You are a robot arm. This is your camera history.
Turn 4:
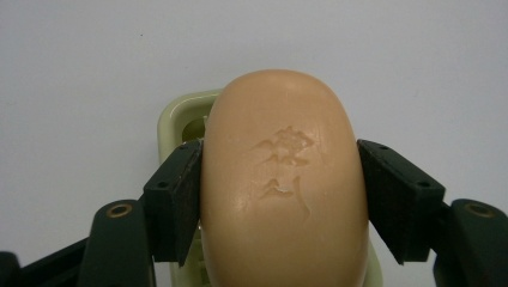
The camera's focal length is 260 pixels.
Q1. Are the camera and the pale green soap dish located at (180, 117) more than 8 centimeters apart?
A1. Yes

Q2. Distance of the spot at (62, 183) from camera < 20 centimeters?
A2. Yes

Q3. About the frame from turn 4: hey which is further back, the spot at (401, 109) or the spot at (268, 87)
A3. The spot at (401, 109)

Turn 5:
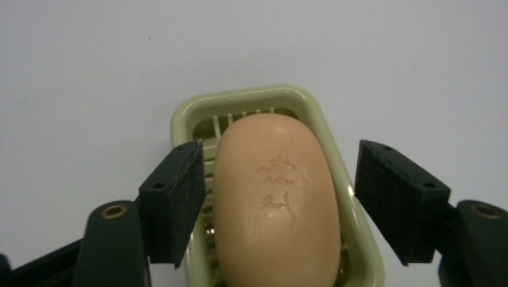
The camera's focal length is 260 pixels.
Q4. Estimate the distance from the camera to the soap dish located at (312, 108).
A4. Approx. 14.9 centimeters

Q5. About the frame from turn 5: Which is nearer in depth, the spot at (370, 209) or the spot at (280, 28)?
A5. The spot at (370, 209)

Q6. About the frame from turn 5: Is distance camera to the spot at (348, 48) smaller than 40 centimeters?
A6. Yes

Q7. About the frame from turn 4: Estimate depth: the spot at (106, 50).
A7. Approx. 19.2 centimeters

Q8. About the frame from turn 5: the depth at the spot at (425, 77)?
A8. Approx. 20.8 centimeters

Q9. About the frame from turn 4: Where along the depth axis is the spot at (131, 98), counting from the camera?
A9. Approx. 17.5 centimeters

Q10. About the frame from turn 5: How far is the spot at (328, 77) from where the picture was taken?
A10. Approx. 20.1 centimeters

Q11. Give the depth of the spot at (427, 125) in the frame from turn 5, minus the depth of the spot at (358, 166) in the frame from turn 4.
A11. 9.9 centimeters

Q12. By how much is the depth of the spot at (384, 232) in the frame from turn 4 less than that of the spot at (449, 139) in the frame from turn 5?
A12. 10.3 centimeters

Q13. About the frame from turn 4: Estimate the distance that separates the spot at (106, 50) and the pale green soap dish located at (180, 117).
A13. Approx. 10.6 centimeters

